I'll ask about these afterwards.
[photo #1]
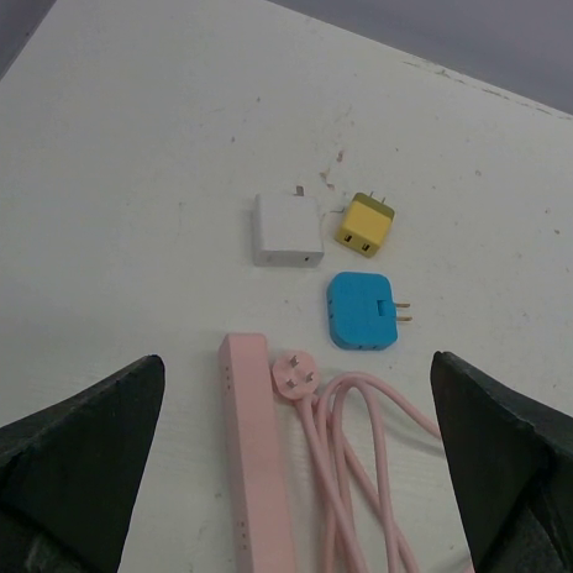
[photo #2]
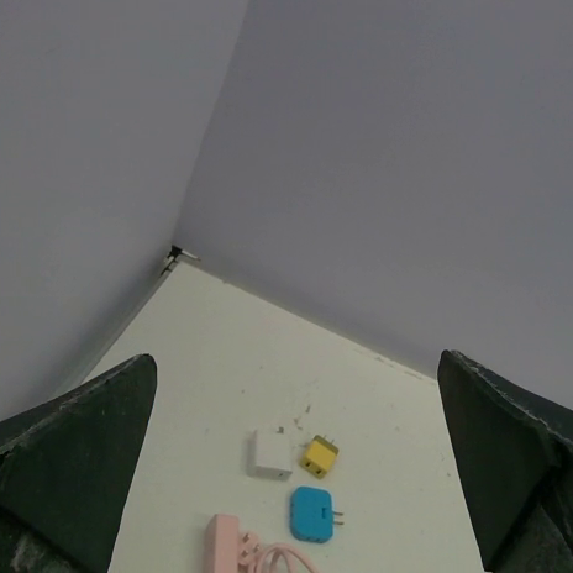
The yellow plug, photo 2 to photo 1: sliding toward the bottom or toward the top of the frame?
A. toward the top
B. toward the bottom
A
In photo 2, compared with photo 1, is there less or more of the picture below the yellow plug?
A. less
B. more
A
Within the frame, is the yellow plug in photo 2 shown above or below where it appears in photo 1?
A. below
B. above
A
